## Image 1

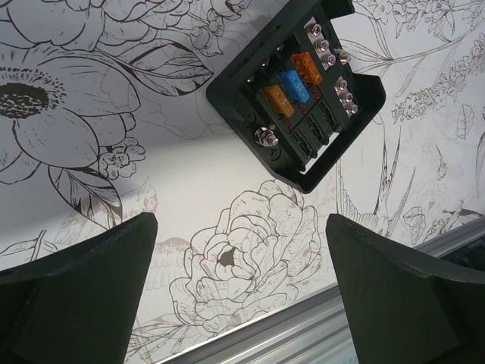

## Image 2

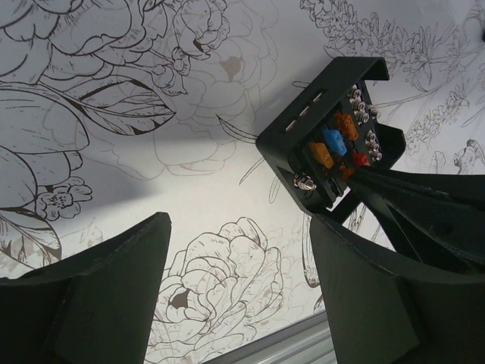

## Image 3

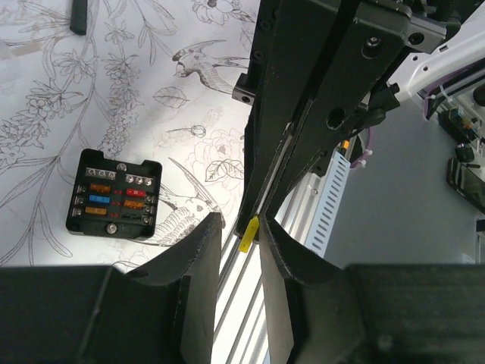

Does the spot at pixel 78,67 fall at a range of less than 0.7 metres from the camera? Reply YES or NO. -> YES.
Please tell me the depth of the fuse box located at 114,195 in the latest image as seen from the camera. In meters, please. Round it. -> 0.32 metres.
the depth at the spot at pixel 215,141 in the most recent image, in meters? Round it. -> Its depth is about 0.42 metres.
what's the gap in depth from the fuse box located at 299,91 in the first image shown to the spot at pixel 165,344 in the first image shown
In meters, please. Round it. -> The spot at pixel 165,344 in the first image shown is 0.06 metres farther back.
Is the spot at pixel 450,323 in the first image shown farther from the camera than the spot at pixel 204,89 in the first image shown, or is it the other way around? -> The spot at pixel 204,89 in the first image shown is further away.
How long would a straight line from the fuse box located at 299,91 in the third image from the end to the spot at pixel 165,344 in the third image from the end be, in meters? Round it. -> I get 0.19 metres.
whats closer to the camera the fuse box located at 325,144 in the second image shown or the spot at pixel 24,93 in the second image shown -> It looks like the spot at pixel 24,93 in the second image shown is nearer.
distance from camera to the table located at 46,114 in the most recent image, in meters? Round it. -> It's 0.33 metres away.
